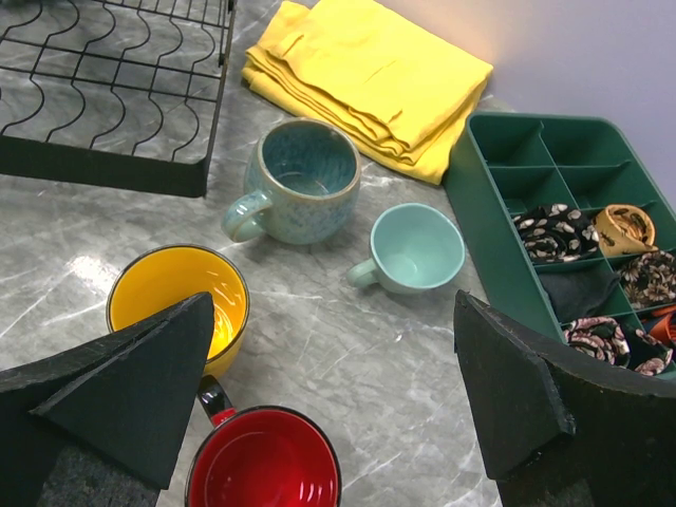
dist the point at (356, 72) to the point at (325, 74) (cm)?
4.2
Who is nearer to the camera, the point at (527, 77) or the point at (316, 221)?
point at (316, 221)
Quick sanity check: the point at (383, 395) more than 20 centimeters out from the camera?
yes
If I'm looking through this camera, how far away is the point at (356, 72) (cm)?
50.9
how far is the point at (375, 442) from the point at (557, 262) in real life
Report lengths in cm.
24.6
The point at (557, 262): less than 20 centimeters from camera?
no
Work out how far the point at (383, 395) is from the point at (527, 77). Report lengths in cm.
49.0
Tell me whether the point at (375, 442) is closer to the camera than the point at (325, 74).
yes
